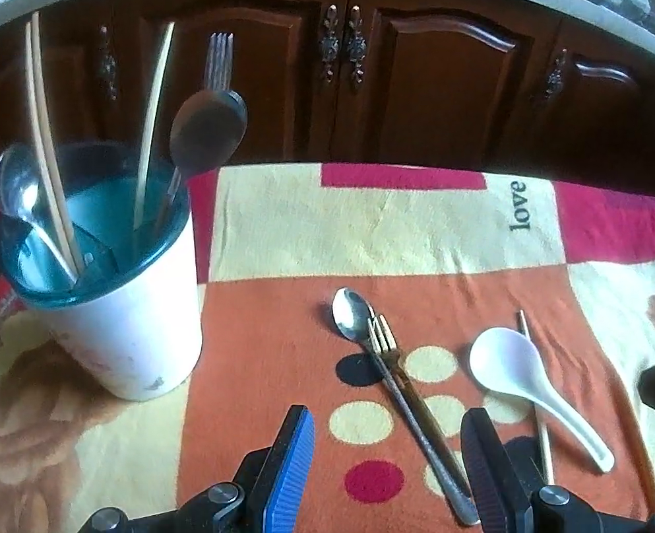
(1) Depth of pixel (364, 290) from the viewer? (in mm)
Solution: 332 millimetres
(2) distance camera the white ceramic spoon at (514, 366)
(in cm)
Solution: 27.4 centimetres
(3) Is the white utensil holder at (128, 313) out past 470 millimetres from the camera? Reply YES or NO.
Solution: NO
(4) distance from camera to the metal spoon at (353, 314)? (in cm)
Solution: 30.1 centimetres
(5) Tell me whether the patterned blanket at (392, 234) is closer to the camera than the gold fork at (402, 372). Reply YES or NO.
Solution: NO
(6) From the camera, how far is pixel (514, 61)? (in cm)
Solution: 65.4 centimetres
